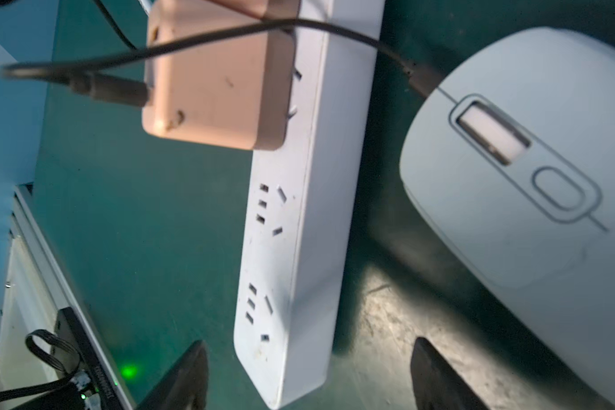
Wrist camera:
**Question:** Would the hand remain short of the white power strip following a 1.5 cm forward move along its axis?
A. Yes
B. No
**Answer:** A

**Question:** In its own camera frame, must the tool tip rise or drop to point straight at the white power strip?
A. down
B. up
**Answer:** B

